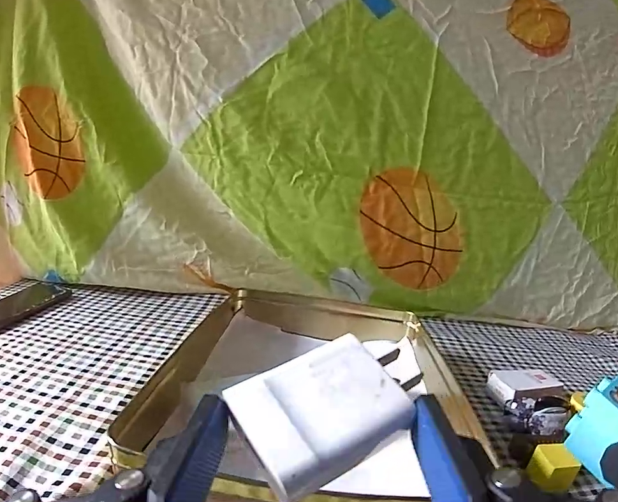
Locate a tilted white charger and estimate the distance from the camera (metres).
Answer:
(322, 410), 0.102 metres

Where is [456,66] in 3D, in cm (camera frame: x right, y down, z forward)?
(19.9, -26.0, 46.9)

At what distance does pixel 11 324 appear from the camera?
0.340 m

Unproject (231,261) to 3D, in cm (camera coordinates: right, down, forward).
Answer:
(-10.3, 1.3, 51.7)

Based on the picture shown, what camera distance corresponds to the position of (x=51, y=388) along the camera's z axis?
24.5cm

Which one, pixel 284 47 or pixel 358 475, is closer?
pixel 358 475

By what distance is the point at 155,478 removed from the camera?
0.227ft

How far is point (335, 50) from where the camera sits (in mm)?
452

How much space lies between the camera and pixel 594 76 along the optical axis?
48.5cm

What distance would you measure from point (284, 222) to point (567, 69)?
1.709 ft

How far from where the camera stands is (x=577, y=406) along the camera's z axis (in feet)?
0.861

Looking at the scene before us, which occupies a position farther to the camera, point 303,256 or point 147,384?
point 303,256

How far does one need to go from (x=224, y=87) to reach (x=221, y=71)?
22 mm

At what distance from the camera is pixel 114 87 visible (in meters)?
0.445

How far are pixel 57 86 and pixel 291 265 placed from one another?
1.384 feet

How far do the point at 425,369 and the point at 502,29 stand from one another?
1.642 feet

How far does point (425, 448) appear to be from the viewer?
0.305ft
